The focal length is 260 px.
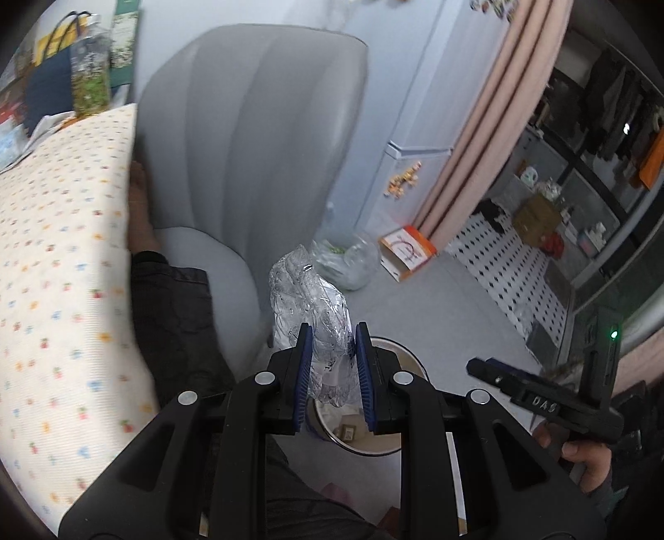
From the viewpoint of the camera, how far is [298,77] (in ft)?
0.982

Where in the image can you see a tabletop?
(62, 257)

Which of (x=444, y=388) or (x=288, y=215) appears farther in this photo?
(x=444, y=388)

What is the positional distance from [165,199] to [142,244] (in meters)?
0.141

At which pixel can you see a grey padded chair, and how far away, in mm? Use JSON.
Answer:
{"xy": [257, 137], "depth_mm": 369}

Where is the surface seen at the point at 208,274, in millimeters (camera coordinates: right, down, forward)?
(-250, 17, 475)

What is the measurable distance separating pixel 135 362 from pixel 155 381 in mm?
153

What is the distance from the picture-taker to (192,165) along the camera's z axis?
0.444 meters

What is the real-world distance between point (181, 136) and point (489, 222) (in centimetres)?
224.1

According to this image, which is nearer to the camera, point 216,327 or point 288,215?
point 288,215

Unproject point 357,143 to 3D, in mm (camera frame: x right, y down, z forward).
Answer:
(97, -457, 870)

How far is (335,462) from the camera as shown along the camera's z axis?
650mm

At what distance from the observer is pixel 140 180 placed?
1.325 ft

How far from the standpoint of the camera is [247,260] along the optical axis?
0.510m

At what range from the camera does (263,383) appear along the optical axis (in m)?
0.072

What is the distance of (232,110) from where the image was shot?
1.229 ft

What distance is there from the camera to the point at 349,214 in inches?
41.66

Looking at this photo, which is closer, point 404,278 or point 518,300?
point 404,278

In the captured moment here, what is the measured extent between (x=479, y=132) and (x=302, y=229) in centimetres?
100.6
